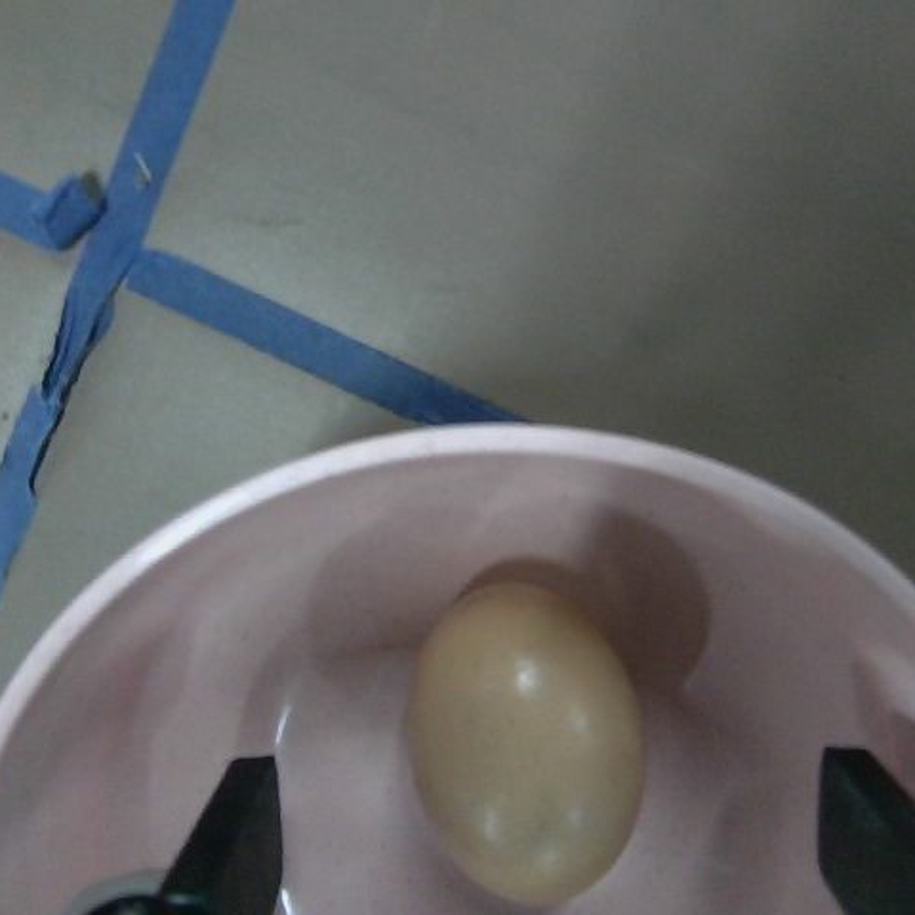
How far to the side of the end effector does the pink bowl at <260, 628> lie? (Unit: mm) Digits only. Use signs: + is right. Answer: -51
